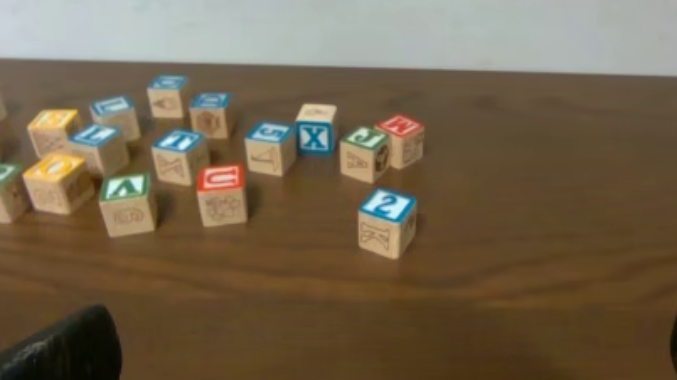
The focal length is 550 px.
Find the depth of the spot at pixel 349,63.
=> 24.1 inches
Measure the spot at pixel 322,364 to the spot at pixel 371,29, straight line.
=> 15.7 inches
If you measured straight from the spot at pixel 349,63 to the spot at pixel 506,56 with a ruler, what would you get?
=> 6.9 inches
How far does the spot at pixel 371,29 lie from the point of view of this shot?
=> 23.2 inches
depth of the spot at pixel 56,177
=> 15.4 inches
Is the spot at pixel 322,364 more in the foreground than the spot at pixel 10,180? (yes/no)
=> yes
